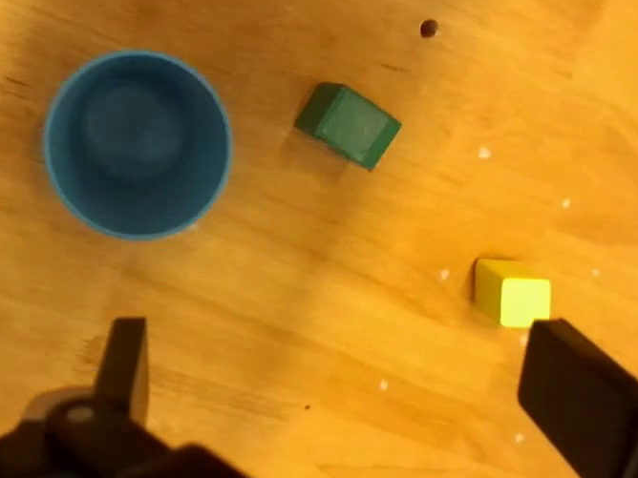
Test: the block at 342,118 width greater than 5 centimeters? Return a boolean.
False
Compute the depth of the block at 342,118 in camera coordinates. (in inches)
14 inches
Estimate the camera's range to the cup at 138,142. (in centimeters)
39 centimeters
